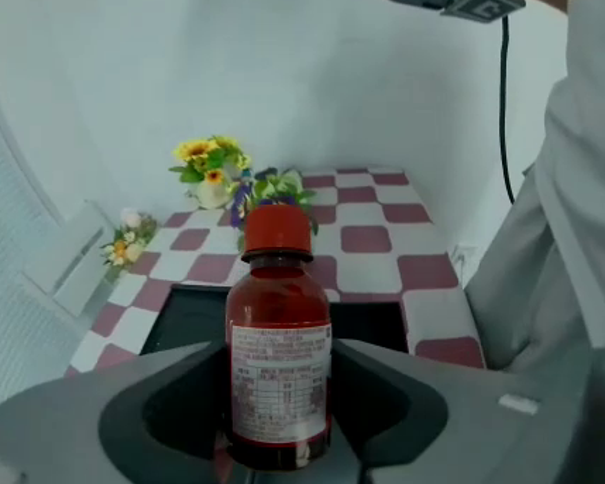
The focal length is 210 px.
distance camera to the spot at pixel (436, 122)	43cm
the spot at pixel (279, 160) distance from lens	54cm
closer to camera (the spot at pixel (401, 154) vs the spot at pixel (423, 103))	the spot at pixel (423, 103)
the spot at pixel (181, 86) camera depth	42cm
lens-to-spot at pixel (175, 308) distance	23cm
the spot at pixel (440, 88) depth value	38cm
